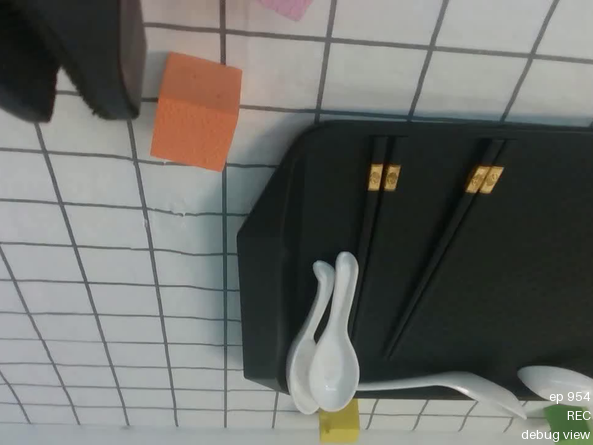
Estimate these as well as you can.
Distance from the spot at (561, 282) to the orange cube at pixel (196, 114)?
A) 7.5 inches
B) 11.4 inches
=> B) 11.4 inches
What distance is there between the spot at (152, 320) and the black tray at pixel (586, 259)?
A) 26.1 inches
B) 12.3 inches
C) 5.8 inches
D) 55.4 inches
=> B) 12.3 inches
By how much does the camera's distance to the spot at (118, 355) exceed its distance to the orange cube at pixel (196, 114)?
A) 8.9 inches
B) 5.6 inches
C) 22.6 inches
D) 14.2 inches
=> A) 8.9 inches
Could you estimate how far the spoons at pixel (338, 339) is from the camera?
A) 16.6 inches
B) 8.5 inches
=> A) 16.6 inches
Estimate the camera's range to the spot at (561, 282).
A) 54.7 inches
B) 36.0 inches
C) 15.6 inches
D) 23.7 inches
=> C) 15.6 inches
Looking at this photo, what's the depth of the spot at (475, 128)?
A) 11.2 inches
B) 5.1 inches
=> A) 11.2 inches
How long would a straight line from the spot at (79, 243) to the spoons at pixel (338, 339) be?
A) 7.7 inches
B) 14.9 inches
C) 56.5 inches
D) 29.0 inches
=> A) 7.7 inches
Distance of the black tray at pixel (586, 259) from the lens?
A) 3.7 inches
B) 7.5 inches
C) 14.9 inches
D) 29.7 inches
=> C) 14.9 inches
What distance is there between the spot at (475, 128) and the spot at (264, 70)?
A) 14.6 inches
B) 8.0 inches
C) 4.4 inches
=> C) 4.4 inches
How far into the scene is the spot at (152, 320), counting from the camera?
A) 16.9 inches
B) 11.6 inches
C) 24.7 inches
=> A) 16.9 inches
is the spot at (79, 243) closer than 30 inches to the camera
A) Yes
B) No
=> A) Yes
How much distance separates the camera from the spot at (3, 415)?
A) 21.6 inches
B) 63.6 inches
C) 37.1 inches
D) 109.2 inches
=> A) 21.6 inches
